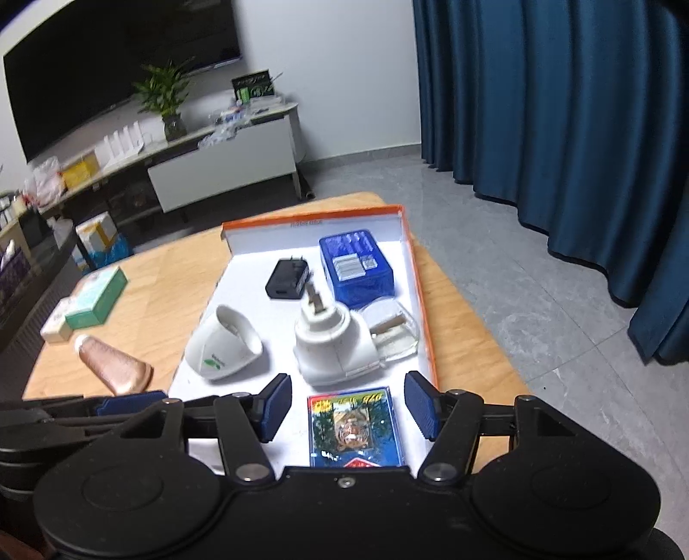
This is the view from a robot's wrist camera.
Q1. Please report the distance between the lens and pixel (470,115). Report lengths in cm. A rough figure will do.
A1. around 117 cm

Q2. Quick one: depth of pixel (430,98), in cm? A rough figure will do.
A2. around 134 cm

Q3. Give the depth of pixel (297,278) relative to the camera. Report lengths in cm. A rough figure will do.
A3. around 32 cm

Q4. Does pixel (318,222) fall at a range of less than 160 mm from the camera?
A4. no

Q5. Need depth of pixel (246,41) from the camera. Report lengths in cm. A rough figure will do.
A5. around 113 cm

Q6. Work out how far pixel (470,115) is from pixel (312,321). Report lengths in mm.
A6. around 1405 mm

